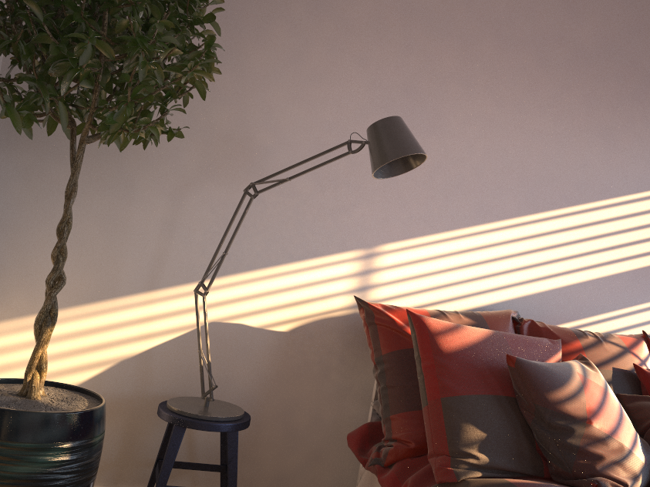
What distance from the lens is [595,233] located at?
125 inches

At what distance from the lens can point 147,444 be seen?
2.68m

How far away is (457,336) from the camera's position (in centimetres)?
239

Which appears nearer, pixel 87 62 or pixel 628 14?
pixel 87 62

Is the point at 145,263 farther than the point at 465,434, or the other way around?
the point at 145,263

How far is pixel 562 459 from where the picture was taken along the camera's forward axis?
215cm

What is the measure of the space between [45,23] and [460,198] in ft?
5.87

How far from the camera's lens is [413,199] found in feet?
9.65

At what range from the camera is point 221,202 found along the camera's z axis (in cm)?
274

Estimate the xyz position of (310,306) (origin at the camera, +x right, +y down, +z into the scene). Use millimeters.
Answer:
(-61, 262, 2837)

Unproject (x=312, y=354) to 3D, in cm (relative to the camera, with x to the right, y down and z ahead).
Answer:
(-5, 47, 284)

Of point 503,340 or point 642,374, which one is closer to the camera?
point 503,340

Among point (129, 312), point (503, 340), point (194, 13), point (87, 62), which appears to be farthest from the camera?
point (129, 312)

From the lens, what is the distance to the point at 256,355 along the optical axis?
2.78 m

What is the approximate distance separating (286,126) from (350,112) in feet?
0.92

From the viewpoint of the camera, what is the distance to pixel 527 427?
2.28m

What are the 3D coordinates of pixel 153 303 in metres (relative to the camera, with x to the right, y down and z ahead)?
(-0.67, 0.23, 2.68)

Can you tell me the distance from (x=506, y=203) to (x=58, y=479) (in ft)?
6.93

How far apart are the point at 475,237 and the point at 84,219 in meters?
1.63

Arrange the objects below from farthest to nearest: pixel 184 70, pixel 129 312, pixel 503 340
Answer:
pixel 129 312 > pixel 503 340 > pixel 184 70

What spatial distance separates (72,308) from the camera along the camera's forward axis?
2612 mm

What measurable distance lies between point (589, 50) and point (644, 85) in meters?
0.33

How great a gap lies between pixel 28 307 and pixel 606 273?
2514 millimetres
